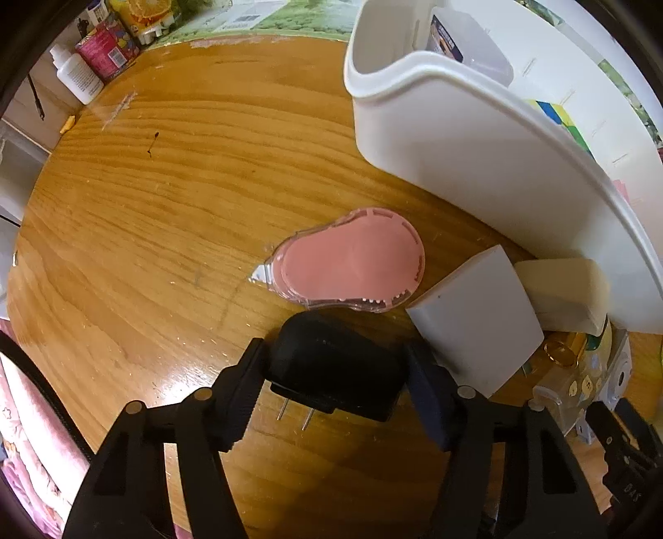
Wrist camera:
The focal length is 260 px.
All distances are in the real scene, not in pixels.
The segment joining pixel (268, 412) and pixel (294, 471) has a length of 4.1 centimeters.
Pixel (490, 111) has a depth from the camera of 5.5 centimeters.
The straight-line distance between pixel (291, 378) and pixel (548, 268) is 12.7 centimeters.
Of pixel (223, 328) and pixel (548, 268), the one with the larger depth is pixel (223, 328).
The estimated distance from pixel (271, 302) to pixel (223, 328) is 3.0 centimeters.
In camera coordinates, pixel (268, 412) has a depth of 11.8 centimeters.
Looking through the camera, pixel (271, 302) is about 12.5 centimeters away.
